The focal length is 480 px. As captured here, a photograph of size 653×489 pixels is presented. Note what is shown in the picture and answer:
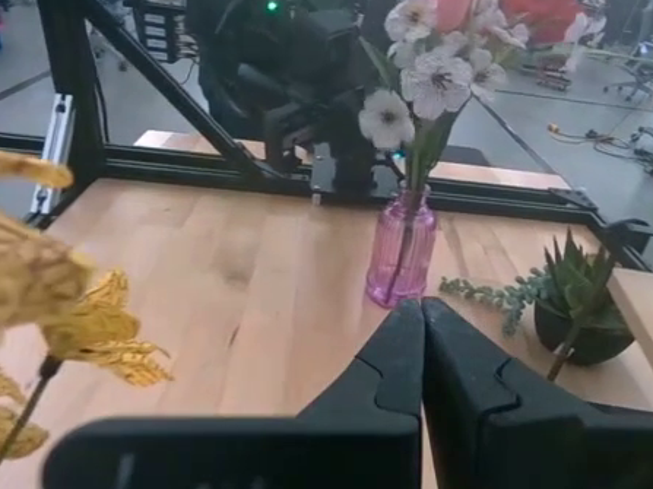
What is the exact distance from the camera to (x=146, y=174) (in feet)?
2.189

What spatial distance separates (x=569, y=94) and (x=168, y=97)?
15.503 ft

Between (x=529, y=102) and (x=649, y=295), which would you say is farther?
(x=529, y=102)

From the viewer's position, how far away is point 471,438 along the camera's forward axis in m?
0.066

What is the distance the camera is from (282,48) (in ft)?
1.460

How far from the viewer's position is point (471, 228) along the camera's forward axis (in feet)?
2.116

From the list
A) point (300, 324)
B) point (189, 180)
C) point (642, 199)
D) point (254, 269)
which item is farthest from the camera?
point (642, 199)

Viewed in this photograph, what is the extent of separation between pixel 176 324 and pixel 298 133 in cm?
20.3

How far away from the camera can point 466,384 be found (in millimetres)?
66

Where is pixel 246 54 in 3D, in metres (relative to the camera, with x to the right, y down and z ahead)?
(-0.076, -0.182, 0.463)

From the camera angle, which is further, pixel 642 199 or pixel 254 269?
pixel 642 199

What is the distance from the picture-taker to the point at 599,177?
10.026 ft

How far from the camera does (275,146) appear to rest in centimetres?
39.6

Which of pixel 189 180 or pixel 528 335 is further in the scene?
pixel 189 180

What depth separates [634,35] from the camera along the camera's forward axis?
3809 millimetres

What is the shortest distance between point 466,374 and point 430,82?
30.9cm

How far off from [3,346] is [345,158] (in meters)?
0.429

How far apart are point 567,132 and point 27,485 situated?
4198mm

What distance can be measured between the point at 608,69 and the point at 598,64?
0.348 ft

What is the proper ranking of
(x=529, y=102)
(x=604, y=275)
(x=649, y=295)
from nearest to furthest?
(x=649, y=295) < (x=604, y=275) < (x=529, y=102)

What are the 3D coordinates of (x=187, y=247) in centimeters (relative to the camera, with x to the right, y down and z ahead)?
(-15.3, 0.3, 54.7)

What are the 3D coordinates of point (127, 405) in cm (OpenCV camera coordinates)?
(-14.6, 11.9, 36.7)

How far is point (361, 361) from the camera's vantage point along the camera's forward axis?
7.4cm
